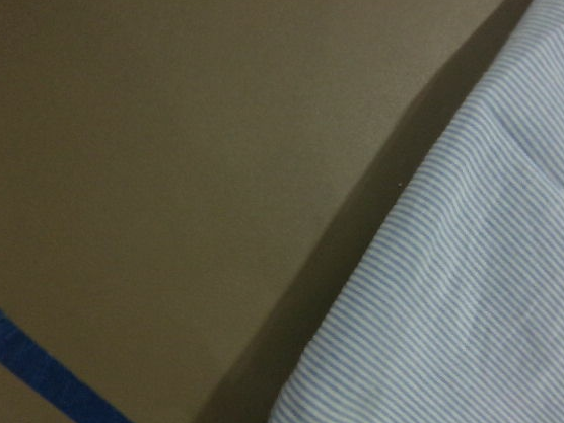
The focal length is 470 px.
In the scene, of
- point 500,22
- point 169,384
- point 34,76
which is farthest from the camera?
point 500,22

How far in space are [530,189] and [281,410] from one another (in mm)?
127

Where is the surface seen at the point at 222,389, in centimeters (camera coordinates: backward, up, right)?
(-16.0, -6.0, -2.0)

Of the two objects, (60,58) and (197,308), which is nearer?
(60,58)

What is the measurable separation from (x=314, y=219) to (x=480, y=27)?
10.3 centimetres

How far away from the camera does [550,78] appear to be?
188mm

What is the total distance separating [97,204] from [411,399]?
129 mm

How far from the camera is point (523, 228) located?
0.611 ft

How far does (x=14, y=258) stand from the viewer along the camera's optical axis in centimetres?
13.3

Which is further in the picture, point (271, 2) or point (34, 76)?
point (271, 2)

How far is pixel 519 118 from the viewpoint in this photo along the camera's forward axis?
0.602 feet

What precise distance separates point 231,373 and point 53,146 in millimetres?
92

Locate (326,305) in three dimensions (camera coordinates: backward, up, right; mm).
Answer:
(-173, -34, 16)

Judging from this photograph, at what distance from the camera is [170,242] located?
0.149 metres

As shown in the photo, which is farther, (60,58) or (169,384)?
(169,384)

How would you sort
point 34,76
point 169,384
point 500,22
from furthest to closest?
point 500,22 > point 169,384 > point 34,76

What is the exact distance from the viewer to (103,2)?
5.32 inches

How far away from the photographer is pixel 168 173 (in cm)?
14.7

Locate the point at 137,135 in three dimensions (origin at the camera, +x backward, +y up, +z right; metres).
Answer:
(-0.142, 0.023, -0.044)

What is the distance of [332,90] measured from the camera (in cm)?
16.5

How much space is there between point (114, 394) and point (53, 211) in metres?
0.059

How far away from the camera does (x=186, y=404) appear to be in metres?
0.156

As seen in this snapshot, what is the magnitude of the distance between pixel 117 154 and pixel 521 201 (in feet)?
0.495
